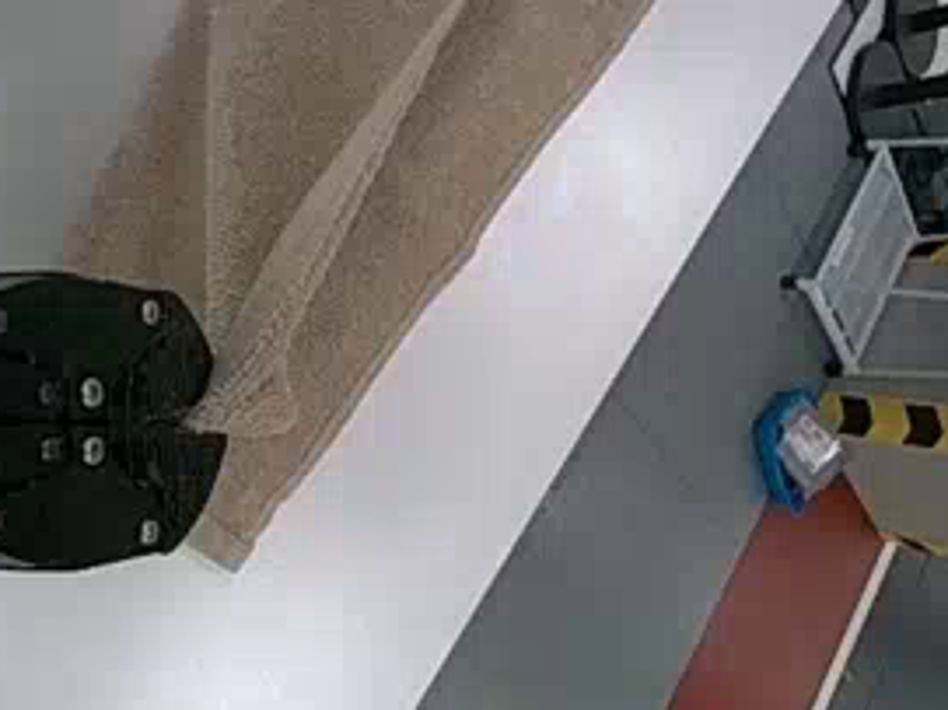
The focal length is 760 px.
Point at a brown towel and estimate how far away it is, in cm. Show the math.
Location: (372, 78)
Opposite edges: (153, 77), (438, 285)
Apparent size = sqrt((438 - 153)**2 + (285 - 77)**2) = 353 px
Physical size ~ 15.4 cm
Depth = focal length * physical size / apparent size = 760 * 15.4 / 353 = 33.2 cm
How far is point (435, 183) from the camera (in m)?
0.379
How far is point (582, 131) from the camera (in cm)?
45.7
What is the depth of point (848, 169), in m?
2.242
